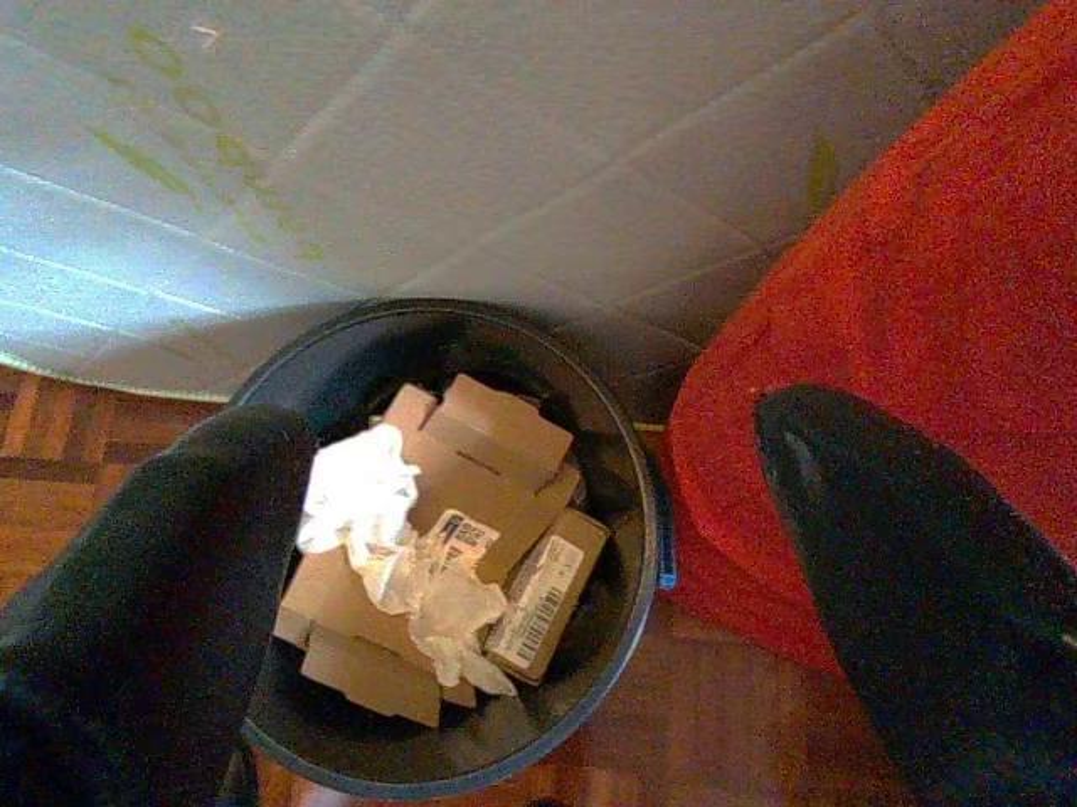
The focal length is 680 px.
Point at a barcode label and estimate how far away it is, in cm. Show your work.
Position in the image: (549, 597)
Edge pixels: (507, 662), (563, 539)
Apparent span = √((563 − 507)² + (662 − 539)²) = 135 px
True span ≈ 9.7 cm
Distance from the camera = focal length × true span / apparent span = 680 × 9.7 / 135 = 48.9 cm
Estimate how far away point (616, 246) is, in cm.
34.6
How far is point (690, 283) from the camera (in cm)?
37.9
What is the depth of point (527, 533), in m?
0.546
